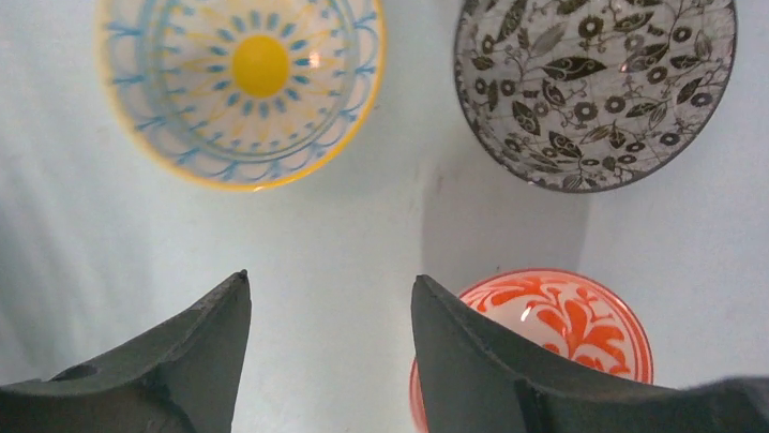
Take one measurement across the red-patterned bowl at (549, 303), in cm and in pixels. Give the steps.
True span ≈ 8.4 cm
Opposite edges: (490, 277), (650, 352)
Span in the image = √((650 - 490)² + (352 - 277)²) = 177 px
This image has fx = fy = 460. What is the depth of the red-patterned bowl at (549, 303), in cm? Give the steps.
Distance = focal length × true span / span in the image = 460 × 8.4 / 177 = 21.8 cm
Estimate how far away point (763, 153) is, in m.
0.25
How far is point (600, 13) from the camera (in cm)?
22.6
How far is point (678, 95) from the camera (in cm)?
20.8
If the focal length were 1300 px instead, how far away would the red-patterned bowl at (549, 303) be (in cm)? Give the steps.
Distance = focal length × true span / span in the image = 1300 × 8.4 / 177 = 61.7 cm
